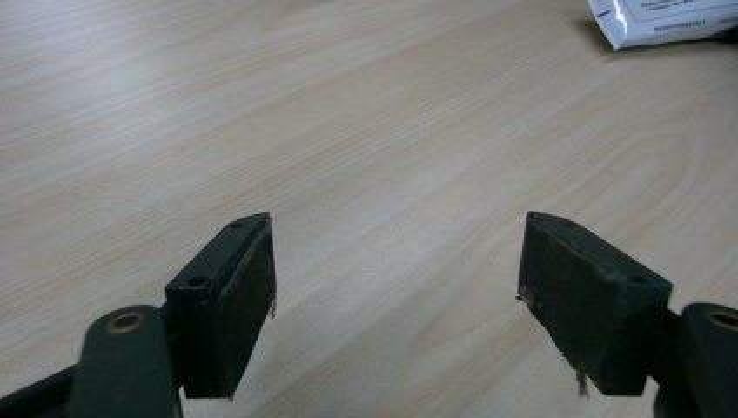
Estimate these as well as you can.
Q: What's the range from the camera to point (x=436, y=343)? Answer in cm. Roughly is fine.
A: 12 cm
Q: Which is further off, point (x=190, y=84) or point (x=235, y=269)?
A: point (x=190, y=84)
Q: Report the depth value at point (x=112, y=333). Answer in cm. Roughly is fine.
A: 6 cm
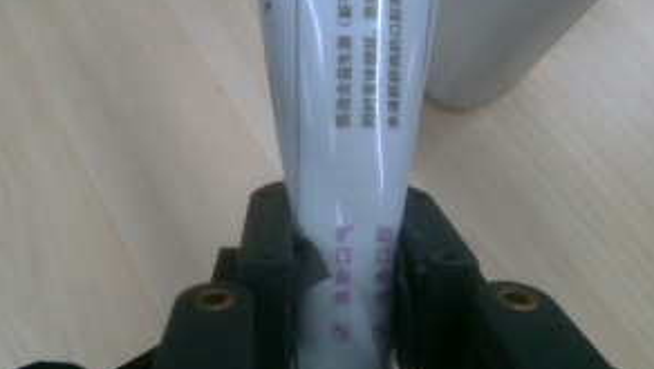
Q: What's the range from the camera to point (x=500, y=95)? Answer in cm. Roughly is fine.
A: 28 cm
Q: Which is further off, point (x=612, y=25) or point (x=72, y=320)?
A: point (x=612, y=25)
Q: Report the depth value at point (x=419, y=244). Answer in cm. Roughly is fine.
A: 8 cm
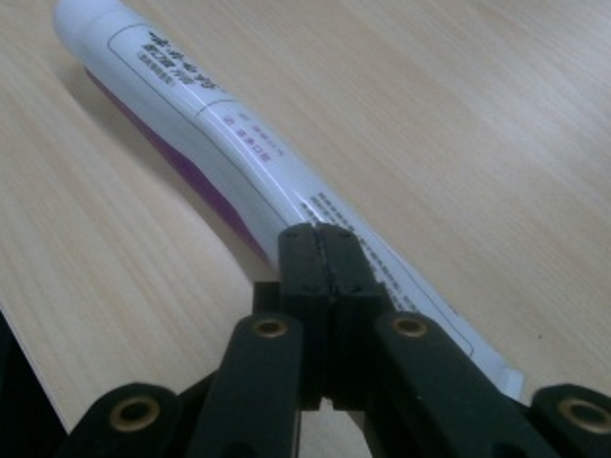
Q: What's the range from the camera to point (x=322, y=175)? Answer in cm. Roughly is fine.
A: 17 cm
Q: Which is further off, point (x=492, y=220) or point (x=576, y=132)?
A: point (x=576, y=132)
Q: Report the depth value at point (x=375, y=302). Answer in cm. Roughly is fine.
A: 8 cm
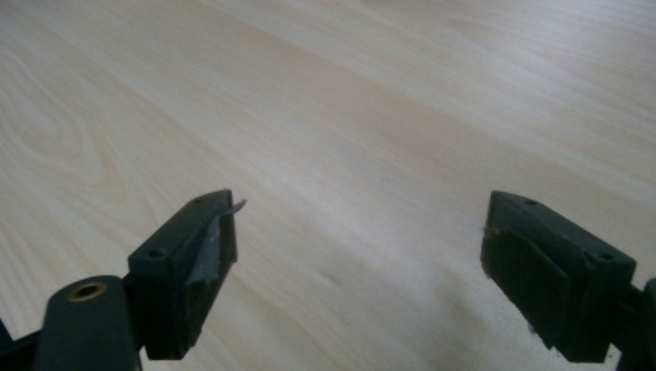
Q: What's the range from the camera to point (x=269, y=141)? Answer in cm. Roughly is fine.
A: 17 cm
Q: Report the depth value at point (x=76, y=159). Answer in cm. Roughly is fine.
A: 18 cm
